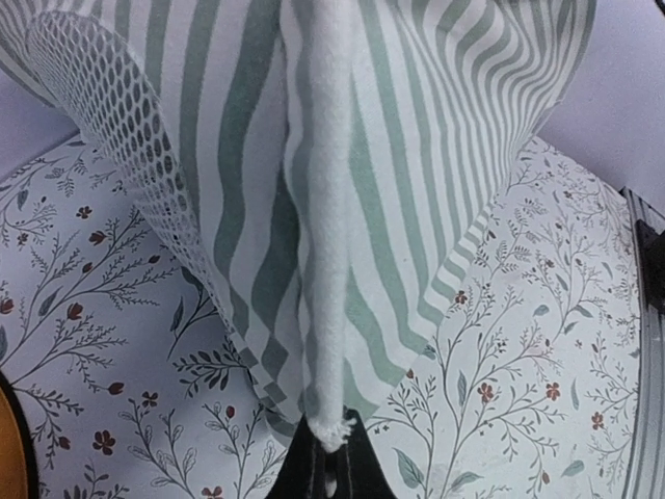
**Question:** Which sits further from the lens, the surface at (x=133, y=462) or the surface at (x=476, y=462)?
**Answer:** surface at (x=476, y=462)

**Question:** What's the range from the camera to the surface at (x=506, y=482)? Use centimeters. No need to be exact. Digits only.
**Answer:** 20

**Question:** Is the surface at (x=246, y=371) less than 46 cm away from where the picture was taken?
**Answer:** Yes.

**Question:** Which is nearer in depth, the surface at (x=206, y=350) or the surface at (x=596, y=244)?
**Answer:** surface at (x=206, y=350)

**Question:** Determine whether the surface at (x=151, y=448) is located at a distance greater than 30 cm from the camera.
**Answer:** No.

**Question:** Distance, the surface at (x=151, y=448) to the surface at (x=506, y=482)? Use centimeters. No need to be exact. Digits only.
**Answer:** 25

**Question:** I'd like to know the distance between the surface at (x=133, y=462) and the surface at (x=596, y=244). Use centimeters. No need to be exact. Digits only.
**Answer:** 55

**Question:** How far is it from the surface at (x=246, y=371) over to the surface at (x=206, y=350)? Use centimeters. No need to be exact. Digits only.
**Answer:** 3

